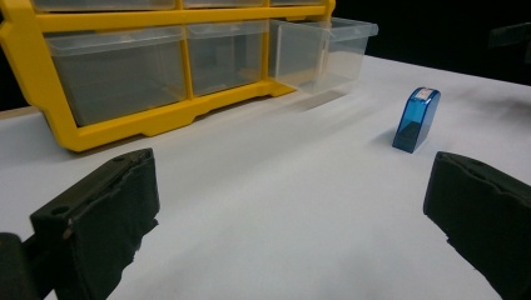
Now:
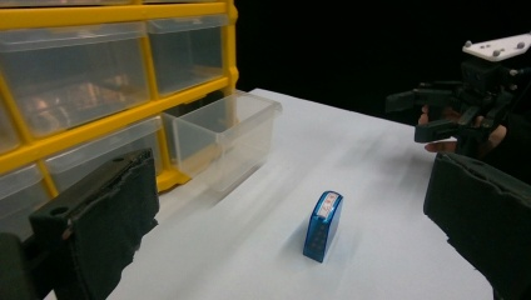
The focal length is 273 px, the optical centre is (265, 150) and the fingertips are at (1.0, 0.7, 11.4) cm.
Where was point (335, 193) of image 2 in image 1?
[429, 89]
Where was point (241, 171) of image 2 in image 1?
[332, 84]
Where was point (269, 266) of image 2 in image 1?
[359, 150]
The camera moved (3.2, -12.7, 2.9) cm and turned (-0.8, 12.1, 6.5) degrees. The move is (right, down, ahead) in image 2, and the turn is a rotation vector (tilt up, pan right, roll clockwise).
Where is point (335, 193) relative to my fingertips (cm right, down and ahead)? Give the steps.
In image 1: (429, 89)
Lens distortion: small
Corrected for the turn = (429, 89) rotated by (0.8, -12.1, -6.5) degrees = (352, 77)
Shift in y = 77 - 193 = -116 px
Pixels from centre = 77 - 150 = -73 px
Depth = (focal length × move down - pixels from centre × move ahead) / shift = (273 × (-12.7) - (-73) × 2.9) / (-116) = (-3467.1 - (-211.7)) / (-116) = -3255.4 / (-116) = 28.1 cm
Right of the camera = (x - centre x) × depth / focal length = (335 - 265) × 28.1 / 273 = 7.2 cm
Down from the camera = (y - centre y) × depth / focal length = (193 - 150) × 28.1 / 273 = 4.4 cm
Offset = (right, down, depth) - fingertips = (7.2, 4.4, 28.1) - (1.0, 0.7, 11.4) = (6.2, 3.7, 16.7) cm
Would closing now pinch that exact spot? no
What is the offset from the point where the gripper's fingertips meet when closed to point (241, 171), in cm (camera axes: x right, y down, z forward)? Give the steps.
In image 1: (332, 84)
Lens distortion: small
Corrected for the turn = (332, 84) rotated by (0.8, -12.1, -6.5) degrees = (265, 78)
Shift in y = 78 - 171 = -93 px
Pixels from centre = 78 - 150 = -72 px
Depth = (focal length × move down - pixels from centre × move ahead) / shift = (273 × (-12.7) - (-72) × 2.9) / (-93) = (-3467.1 - (-208.8)) / (-93) = -3258.3 / (-93) = 35.0 cm
Right of the camera ≈ -3.2 cm
Down from the camera ≈ 2.8 cm
Offset = (right, down, depth) - fingertips = (-3.2, 2.8, 35.0) - (1.0, 0.7, 11.4) = (-4.2, 2.1, 23.6) cm
Would closing now pinch that exact spot? no
